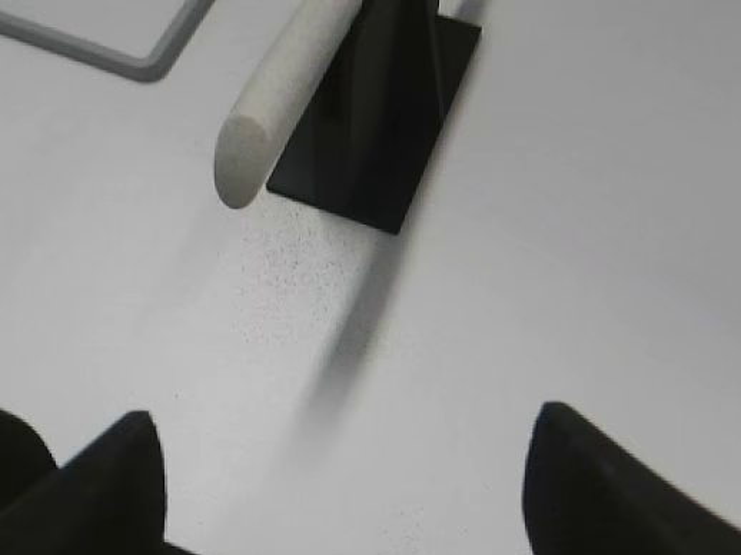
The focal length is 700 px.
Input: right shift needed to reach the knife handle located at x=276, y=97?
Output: no
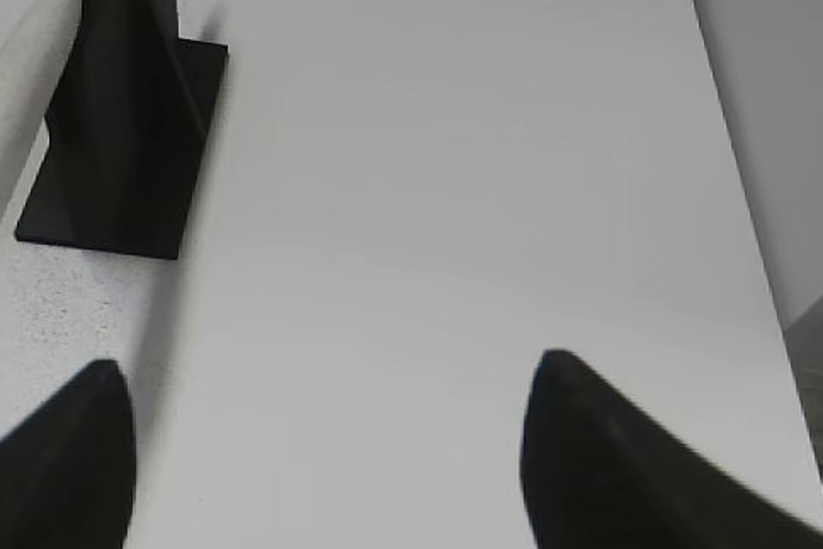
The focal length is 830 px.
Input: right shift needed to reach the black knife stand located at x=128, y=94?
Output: no
